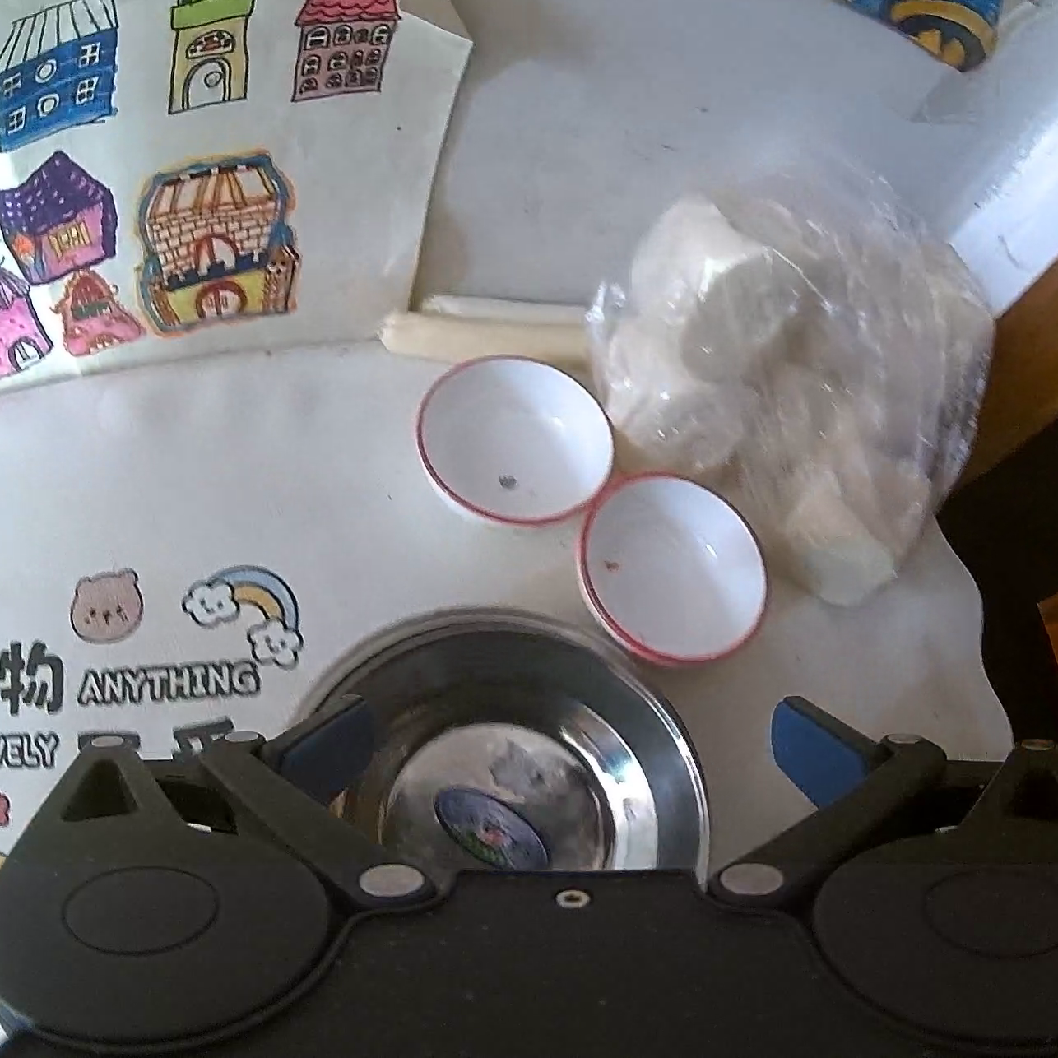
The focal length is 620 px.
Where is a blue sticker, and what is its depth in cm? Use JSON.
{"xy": [481, 825], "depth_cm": 22.0}
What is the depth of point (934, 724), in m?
0.306
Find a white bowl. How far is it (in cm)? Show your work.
Location: (513, 439)
Endpoints: (416, 440), (613, 440)
Size in the image = 613 − 416 = 197 px
Real size ≈ 8.8 cm
Distance from the camera = focal length × real size / size in the image = 620 × 8.8 / 197 = 27.7 cm
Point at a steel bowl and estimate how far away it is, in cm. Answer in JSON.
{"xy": [522, 748], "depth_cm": 23.6}
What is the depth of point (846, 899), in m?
0.052
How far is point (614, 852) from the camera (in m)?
0.228
